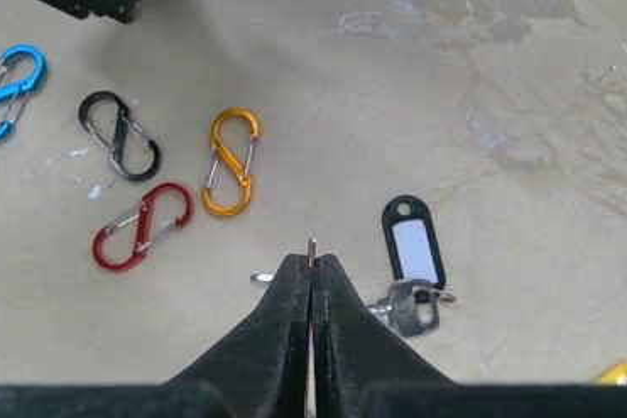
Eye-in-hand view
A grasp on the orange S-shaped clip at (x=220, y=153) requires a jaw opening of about 2.0 cm.
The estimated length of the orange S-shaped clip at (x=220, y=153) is 5.1 cm.
